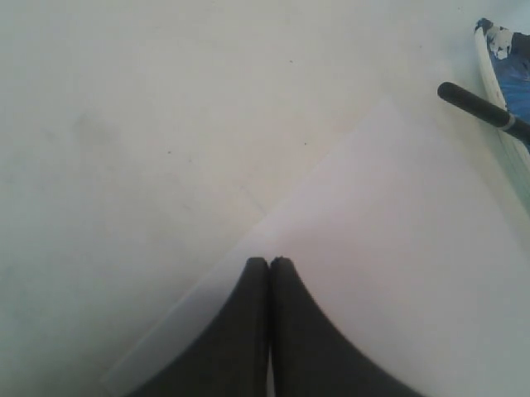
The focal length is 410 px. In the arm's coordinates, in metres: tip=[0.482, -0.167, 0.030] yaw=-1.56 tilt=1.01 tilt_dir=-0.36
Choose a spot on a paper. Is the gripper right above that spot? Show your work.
Paper: pixel (397, 249)
Where the gripper would land: (261, 292)
Gap right in the picture ≈ 0.062 m
Gap up in the picture ≈ 0.026 m
Picture right, in the arm's axes = (cos(yaw), sin(yaw)) = (cos(-1.56), sin(-1.56)) = (0.011, -1.000)
Picture up, in the arm's axes = (-sin(yaw), cos(yaw)) = (1.000, 0.011)
Move = gap right × picture right + gap up × picture up = 0.062 × (0.011, -1.000) + 0.026 × (1.000, 0.011) = (0.027, -0.062) m
New position = tip + move = (0.482, -0.167) + (0.027, -0.062) = (0.509, -0.229) m
Distance to move = √(0.027² + (-0.062)²) = 0.068 m
Lined up (within 0.02 m)? 0.068 ≥ 0.02, so no
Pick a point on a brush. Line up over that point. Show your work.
Brush: pixel (480, 108)
Where the gripper would land: (261, 292)
Gap right in the picture ≈ 0.127 m
Gap up in the picture ≈ 0.115 m
Picture right, in the arm's axes = (cos(yaw), sin(yaw)) = (cos(-1.56), sin(-1.56)) = (0.011, -1.000)
Picture up, in the arm's axes = (-sin(yaw), cos(yaw)) = (1.000, 0.011)
Move = gap right × picture right + gap up × picture up = 0.127 × (0.011, -1.000) + 0.115 × (1.000, 0.011) = (0.116, -0.126) m
New position = tip + move = (0.482, -0.167) + (0.116, -0.126) = (0.598, -0.293) m
Distance to move = √(0.116² + (-0.126)²) = 0.171 m
Lined up before the move (within 0.02 m)? 0.171 ≥ 0.02, so no
